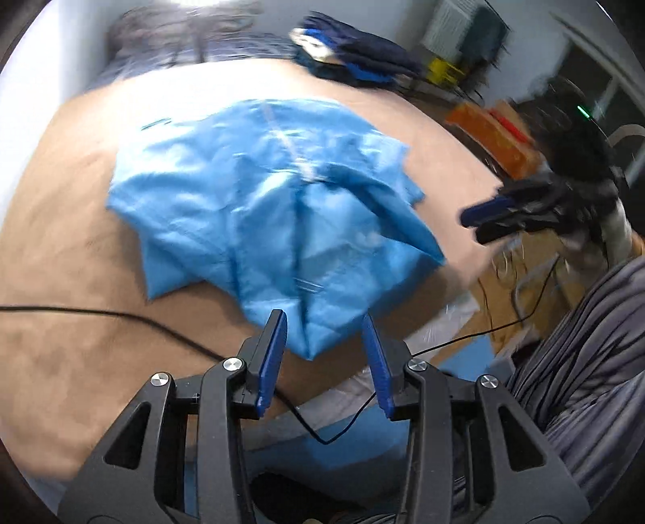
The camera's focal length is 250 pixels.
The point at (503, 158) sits 141.0cm from the camera.
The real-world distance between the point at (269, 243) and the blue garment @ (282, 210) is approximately 3.0cm.
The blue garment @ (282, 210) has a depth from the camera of 19.9cm.
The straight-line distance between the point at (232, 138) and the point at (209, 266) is 15.2cm.
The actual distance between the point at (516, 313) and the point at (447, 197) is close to 71.9cm.
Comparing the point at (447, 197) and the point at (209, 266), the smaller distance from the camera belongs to the point at (209, 266).
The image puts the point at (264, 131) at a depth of 26.3cm.
